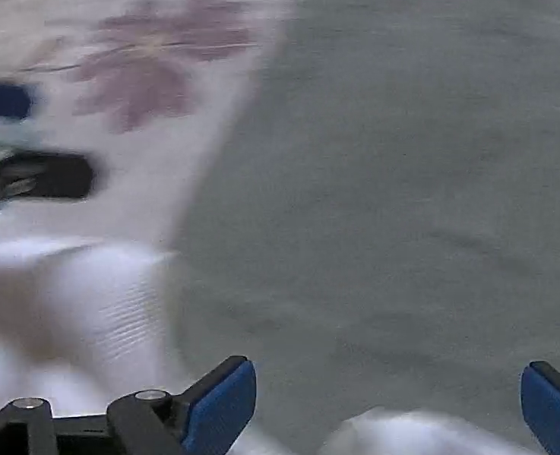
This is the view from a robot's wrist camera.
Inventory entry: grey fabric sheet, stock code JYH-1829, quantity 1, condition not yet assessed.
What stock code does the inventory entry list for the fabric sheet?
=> Stock code JYH-1829.
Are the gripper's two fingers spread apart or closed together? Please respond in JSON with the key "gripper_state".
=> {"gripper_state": "spread apart"}
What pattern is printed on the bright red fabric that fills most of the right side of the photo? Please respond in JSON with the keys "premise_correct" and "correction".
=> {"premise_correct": false, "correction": "The fabric filling most of the right side is grey rather than bright red, and no printed pattern is visible on it."}
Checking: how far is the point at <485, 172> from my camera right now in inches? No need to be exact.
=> 7 inches
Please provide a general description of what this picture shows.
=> The picture shows a blurred close view of a grey fabric surface beside pale fabric with a purplish floral print, with white material and a dark object at the left and black and blue gripper fingers along the lower edge.
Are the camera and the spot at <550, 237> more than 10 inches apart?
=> nope
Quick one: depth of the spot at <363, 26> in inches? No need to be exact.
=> 9 inches
